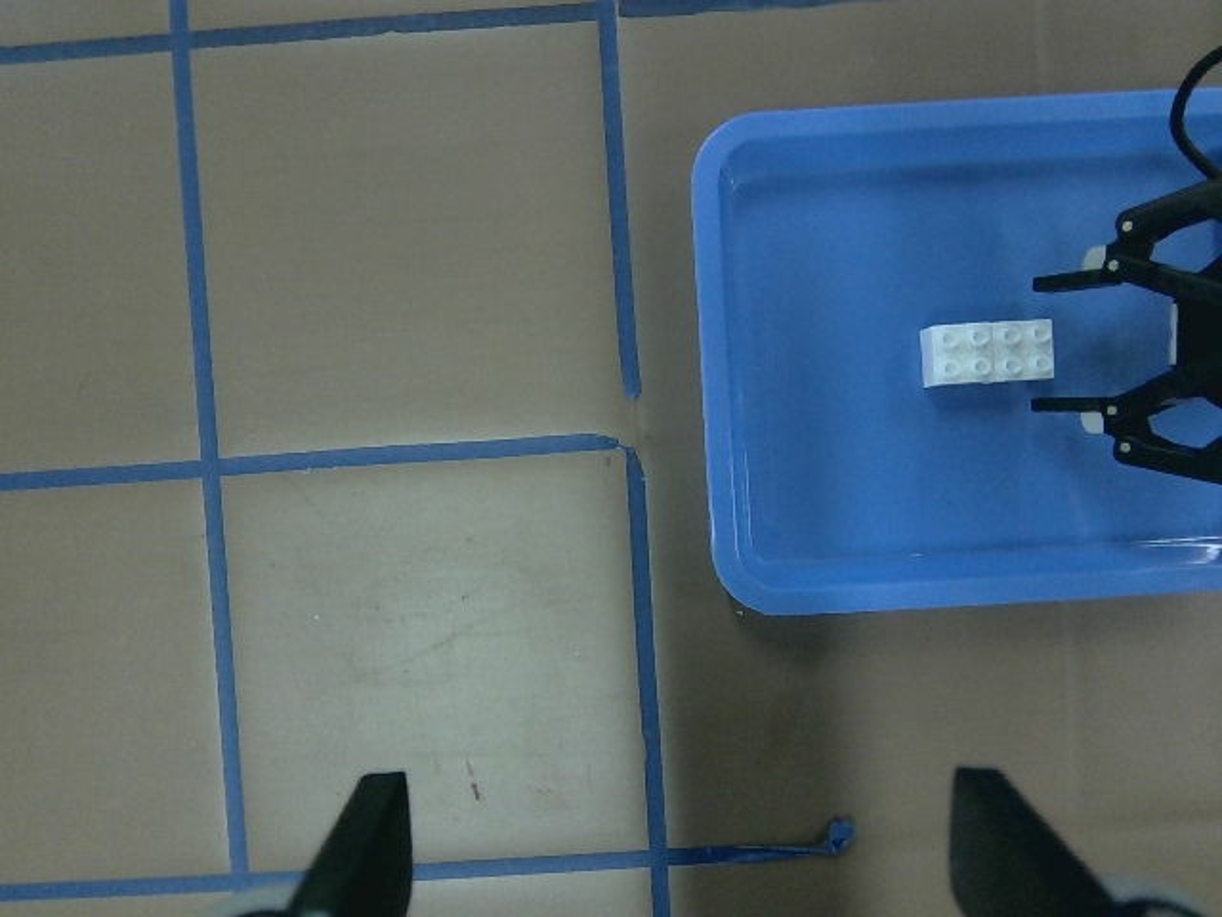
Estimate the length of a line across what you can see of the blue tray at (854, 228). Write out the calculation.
True span ≈ 26.4 cm
Edge pixels: (942, 104), (971, 602)
Apparent span = √((971 - 942)² + (602 - 104)²) = 499 px
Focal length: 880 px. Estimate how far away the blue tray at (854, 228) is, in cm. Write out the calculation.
Depth = focal length · true span / apparent span = 880 · 26.4 / 499 = 46.6 cm
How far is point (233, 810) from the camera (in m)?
0.513
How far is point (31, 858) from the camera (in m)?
0.515
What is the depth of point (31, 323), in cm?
50.8
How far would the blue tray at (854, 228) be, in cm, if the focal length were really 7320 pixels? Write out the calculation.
Depth = focal length · true span / apparent span = 7320 · 26.4 / 499 = 387.3 cm
